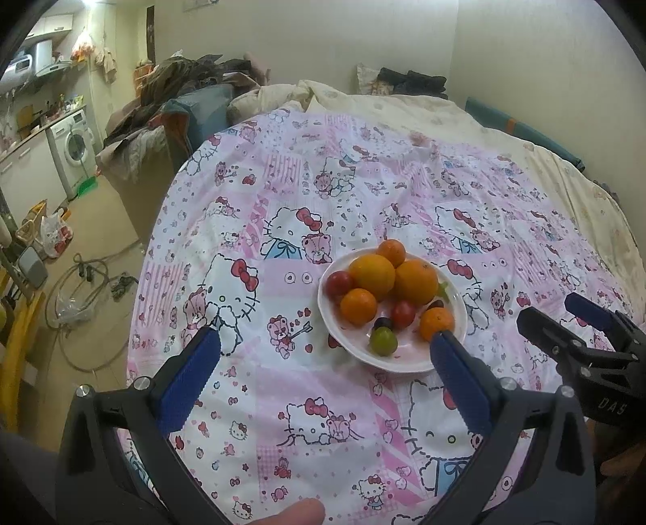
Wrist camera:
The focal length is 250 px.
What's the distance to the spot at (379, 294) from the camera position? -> approx. 297 millimetres
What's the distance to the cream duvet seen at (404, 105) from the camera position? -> approx. 1101 millimetres
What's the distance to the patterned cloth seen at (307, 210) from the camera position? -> approx. 427 millimetres
